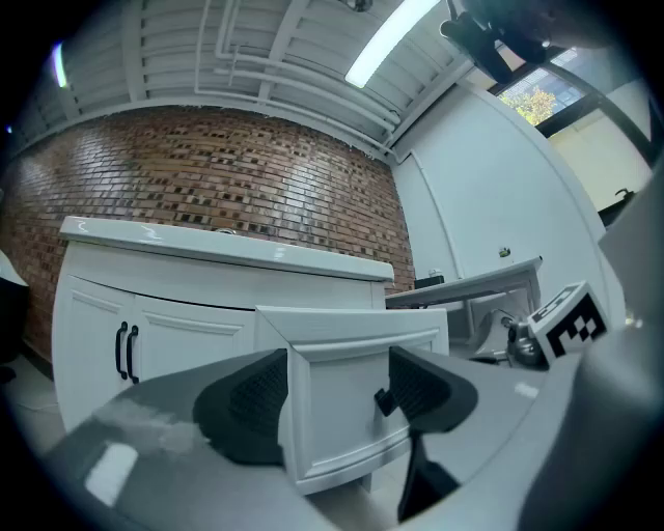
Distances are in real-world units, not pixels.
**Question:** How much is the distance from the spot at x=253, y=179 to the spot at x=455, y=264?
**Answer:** 1494 millimetres

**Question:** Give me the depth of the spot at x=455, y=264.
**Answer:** 969 millimetres

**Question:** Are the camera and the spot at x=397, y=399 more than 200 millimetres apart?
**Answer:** No

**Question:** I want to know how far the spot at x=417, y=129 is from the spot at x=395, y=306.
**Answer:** 1787 millimetres

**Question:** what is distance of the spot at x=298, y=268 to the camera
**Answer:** 346 millimetres

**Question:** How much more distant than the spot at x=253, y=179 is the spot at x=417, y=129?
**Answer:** 354 millimetres

